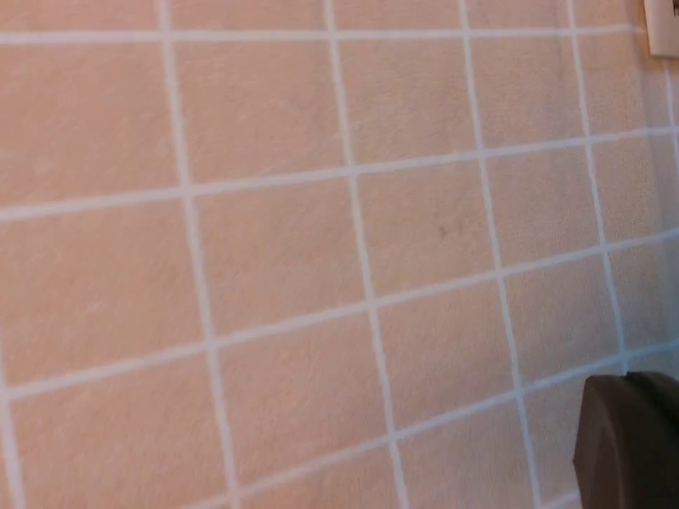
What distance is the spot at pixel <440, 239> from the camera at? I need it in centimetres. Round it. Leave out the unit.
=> 20
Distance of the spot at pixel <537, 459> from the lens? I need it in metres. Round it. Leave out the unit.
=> 0.21
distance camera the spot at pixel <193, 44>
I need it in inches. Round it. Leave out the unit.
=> 7
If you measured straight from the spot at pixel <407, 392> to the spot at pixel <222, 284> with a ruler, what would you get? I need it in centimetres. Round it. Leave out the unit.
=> 7
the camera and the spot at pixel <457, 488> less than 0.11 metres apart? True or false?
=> False.
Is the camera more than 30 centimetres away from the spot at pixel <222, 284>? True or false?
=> False.
